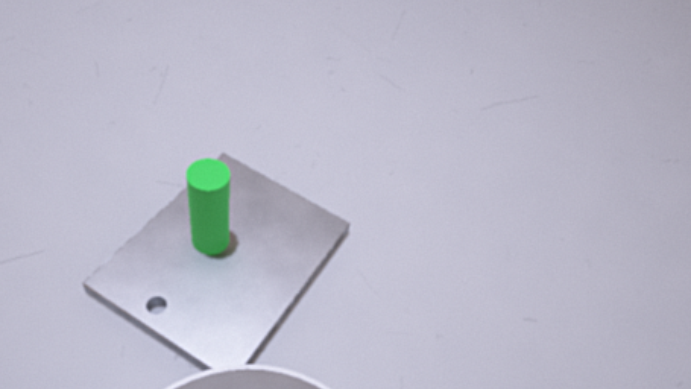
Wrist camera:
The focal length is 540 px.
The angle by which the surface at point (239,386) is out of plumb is 6°.
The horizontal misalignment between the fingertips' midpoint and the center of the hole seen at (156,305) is 11.0 cm.
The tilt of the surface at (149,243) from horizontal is 0°.
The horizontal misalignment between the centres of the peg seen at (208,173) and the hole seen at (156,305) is 4.8 cm.
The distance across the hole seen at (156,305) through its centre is 1.0 cm.
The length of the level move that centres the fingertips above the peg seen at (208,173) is 14.1 cm.
